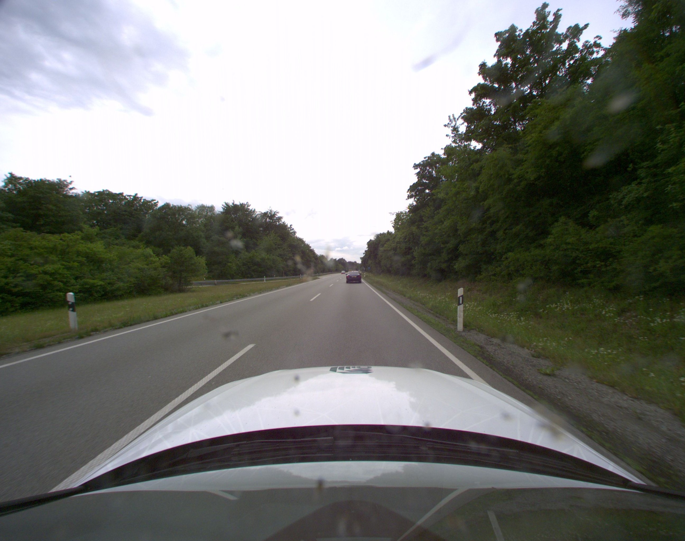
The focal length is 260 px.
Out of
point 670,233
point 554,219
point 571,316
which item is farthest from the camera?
point 554,219

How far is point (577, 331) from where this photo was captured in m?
6.49

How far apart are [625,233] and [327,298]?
11.8 m

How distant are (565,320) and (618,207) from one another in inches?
148

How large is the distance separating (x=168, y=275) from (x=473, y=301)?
26.8m

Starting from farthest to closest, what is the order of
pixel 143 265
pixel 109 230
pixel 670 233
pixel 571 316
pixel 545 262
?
pixel 109 230 → pixel 143 265 → pixel 545 262 → pixel 571 316 → pixel 670 233

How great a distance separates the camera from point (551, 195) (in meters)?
11.5

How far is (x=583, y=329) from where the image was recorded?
639 cm

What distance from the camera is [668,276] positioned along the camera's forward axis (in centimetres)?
512

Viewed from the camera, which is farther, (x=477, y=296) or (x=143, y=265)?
(x=143, y=265)

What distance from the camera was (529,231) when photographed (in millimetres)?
10651

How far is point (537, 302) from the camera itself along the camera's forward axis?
900cm

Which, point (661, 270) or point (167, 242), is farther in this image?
point (167, 242)

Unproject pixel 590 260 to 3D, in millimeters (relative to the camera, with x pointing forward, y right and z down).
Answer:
(7697, 7303, -261)

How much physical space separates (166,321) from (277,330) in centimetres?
423

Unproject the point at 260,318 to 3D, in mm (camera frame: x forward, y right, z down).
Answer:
(8527, -2877, 1617)

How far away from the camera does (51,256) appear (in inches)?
605

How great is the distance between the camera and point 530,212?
11.0 metres

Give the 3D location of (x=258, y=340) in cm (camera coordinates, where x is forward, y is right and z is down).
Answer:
(575, -198, 159)

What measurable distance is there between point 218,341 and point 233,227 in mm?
67786

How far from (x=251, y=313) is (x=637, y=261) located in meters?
11.0

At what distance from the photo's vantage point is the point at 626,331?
221 inches
